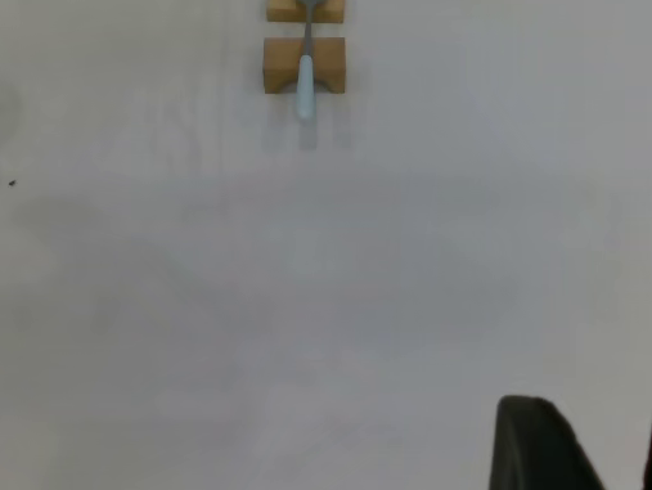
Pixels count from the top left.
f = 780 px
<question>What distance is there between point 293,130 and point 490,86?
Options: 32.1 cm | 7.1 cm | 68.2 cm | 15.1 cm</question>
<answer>15.1 cm</answer>
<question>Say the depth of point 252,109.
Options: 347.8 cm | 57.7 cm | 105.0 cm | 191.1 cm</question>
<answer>57.7 cm</answer>
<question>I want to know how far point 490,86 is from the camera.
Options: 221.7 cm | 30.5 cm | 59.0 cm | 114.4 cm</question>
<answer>59.0 cm</answer>
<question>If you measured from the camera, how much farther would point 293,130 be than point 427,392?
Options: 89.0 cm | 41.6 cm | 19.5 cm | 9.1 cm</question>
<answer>9.1 cm</answer>
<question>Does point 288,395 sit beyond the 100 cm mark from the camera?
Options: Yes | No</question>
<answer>No</answer>
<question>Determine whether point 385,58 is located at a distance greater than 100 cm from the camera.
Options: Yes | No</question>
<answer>No</answer>
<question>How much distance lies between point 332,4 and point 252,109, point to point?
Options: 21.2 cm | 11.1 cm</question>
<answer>11.1 cm</answer>
